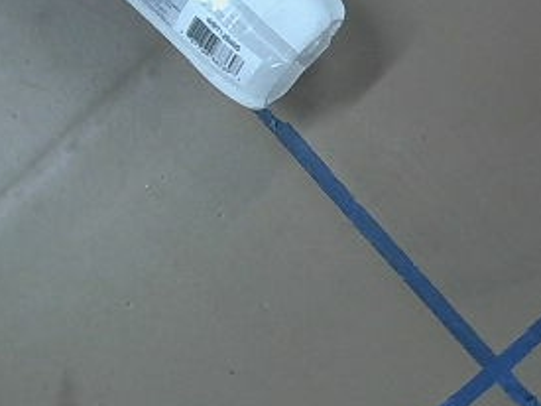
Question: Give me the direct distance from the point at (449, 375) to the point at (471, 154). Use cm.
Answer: 11.9

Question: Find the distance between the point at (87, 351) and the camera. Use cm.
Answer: 50.8

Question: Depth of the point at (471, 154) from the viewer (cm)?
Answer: 48.1

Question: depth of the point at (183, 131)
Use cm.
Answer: 49.8

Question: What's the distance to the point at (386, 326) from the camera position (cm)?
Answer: 48.9

